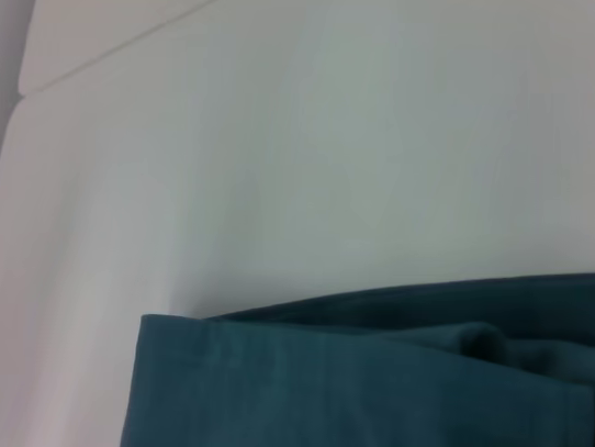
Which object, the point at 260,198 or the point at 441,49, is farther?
the point at 260,198

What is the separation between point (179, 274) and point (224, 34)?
15.9 centimetres

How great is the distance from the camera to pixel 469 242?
0.261 m

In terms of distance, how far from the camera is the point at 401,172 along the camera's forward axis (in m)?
0.297

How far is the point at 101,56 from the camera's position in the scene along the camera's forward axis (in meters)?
0.563

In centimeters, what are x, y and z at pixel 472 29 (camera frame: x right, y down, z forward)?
(7.7, -8.5, 29.0)

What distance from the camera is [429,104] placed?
296mm

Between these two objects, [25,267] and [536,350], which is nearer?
[536,350]

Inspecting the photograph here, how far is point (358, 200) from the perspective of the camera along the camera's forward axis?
1.023 feet

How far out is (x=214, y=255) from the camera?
38.1 cm

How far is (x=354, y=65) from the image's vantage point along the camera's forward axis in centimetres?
33.9

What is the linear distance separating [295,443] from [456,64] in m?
0.175

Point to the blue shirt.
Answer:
(374,403)

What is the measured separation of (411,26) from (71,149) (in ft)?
1.120

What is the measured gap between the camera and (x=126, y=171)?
1.580 feet

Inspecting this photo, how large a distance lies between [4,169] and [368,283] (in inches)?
19.20

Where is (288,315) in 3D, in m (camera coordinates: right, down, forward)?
(-0.004, 0.044, 0.318)

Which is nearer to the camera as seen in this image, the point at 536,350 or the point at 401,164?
the point at 536,350
